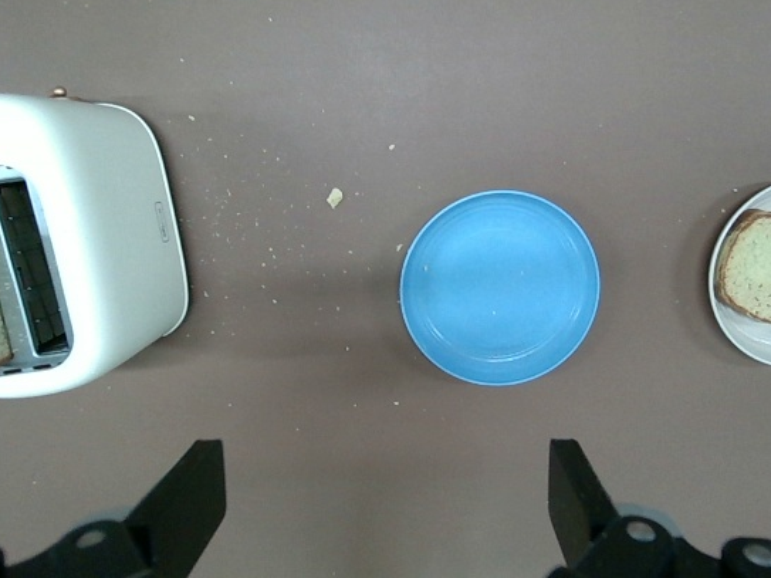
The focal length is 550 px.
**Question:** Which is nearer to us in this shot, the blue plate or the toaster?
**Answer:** The toaster

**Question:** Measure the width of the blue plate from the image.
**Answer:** 199 mm

